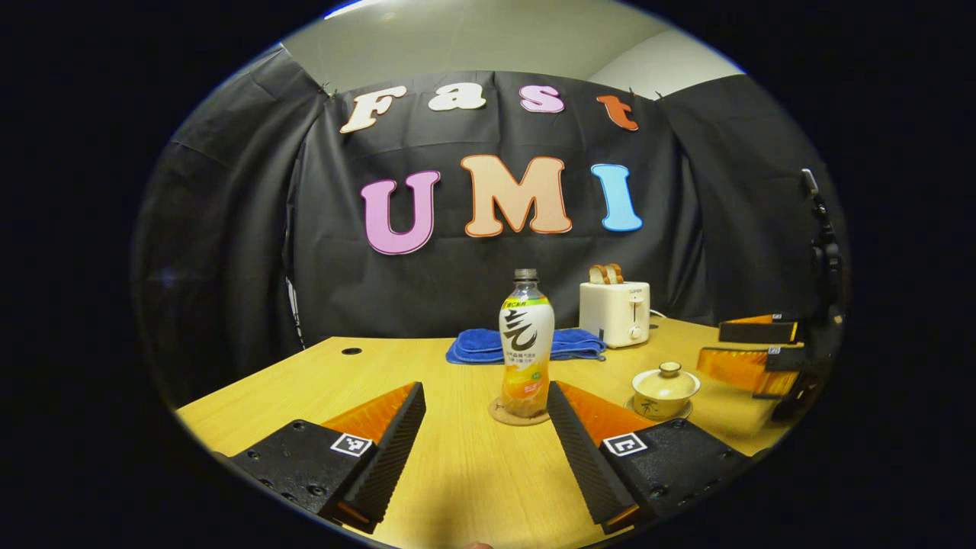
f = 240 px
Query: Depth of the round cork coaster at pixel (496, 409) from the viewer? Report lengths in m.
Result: About 0.278 metres.
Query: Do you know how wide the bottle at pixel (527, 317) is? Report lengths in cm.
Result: About 5.3 centimetres.
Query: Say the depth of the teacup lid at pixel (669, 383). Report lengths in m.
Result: About 0.185 metres.
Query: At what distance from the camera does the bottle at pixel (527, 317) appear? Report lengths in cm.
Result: About 24.0 centimetres.
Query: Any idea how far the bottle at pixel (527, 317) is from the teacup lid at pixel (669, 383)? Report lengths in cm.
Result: About 18.6 centimetres.
